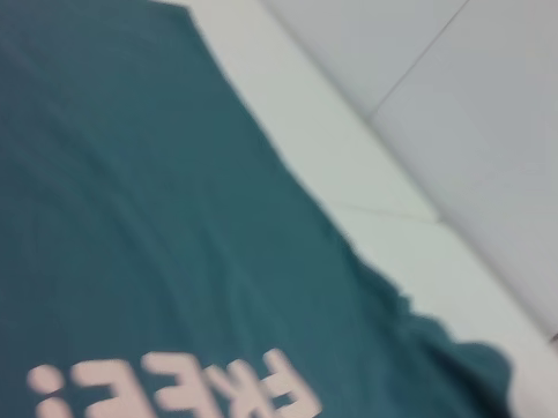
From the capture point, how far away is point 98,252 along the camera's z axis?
38.8 cm

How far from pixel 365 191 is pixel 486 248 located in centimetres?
20.4

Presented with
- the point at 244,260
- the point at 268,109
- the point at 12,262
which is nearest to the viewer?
the point at 12,262

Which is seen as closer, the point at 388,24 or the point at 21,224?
the point at 21,224

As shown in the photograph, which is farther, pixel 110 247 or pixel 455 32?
pixel 455 32

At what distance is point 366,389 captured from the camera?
0.462m

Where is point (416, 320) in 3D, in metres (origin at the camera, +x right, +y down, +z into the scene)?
(0.114, 0.093, 0.584)

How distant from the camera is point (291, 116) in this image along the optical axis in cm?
79.3

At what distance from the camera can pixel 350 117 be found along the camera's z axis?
3.163 ft

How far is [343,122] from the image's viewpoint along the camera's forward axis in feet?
3.015

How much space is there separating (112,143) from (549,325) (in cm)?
57.9

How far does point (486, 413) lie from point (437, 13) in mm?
572

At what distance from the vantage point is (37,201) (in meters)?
0.387

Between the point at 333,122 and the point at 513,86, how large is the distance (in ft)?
0.735

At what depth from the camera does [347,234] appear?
2.123ft

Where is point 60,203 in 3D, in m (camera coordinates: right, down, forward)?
(-0.122, -0.003, 0.399)

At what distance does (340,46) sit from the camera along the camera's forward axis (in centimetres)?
101.5

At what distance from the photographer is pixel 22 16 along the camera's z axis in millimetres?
534

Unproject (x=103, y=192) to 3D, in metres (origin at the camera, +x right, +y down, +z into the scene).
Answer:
(-0.107, -0.010, 0.433)

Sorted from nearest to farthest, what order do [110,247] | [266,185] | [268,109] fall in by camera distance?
[110,247] < [266,185] < [268,109]

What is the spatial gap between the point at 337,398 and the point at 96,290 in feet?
0.545

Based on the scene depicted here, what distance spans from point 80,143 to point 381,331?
25.7 centimetres
